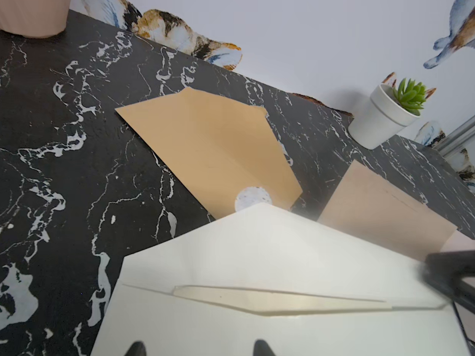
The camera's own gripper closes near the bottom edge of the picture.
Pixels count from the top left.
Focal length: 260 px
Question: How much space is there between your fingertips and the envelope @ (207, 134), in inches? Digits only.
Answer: 11.2

